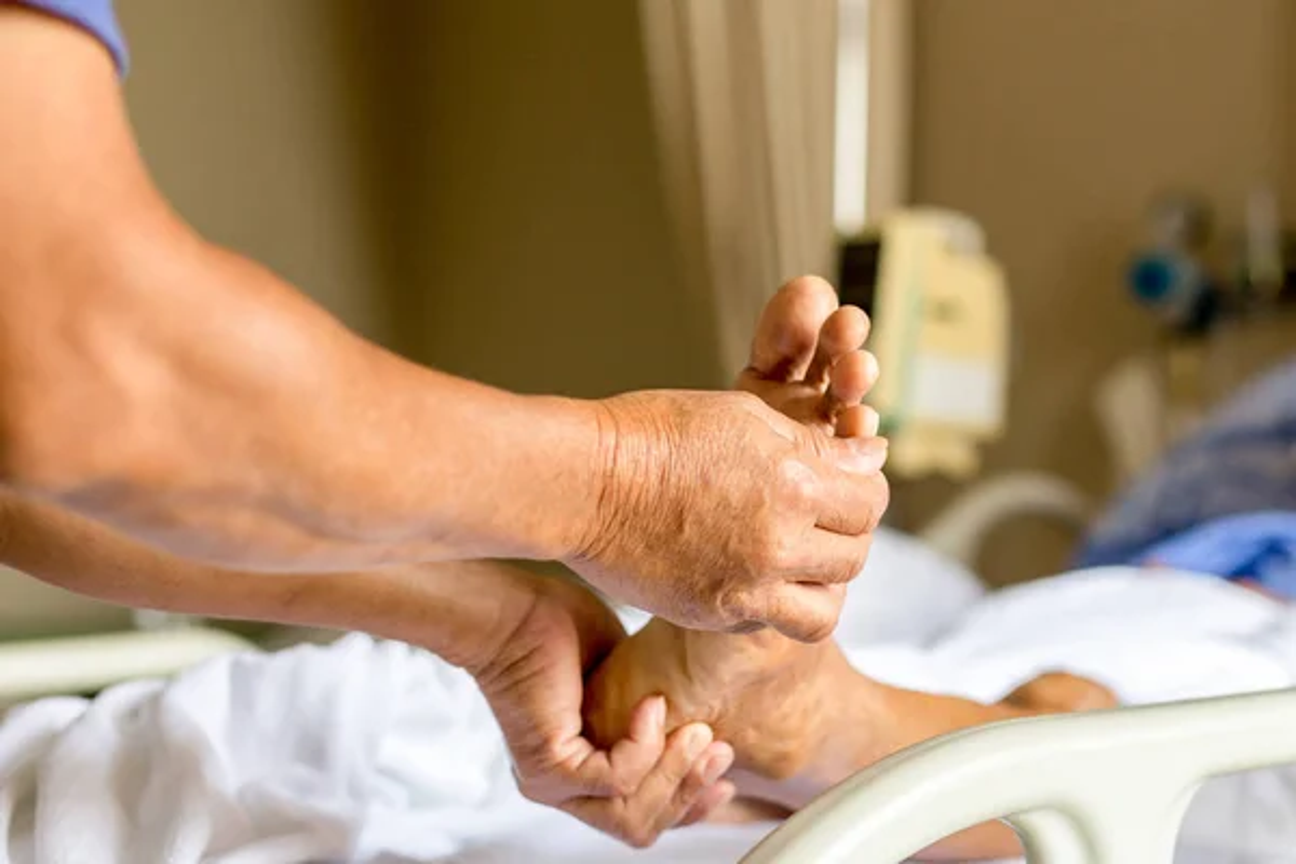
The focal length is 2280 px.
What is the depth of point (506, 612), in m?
0.97
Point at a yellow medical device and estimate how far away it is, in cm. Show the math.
Position in the image: (934, 338)
Edges: (914, 210), (955, 478)
Apparent size = sqrt((955 - 914)**2 + (478 - 210)**2) = 271 px
Real size ~ 23.0 cm
Depth = focal length * real size / apparent size = 2280 * 23.0 / 271 = 193.5 cm
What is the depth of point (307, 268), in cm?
237.4
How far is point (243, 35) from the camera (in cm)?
222.9
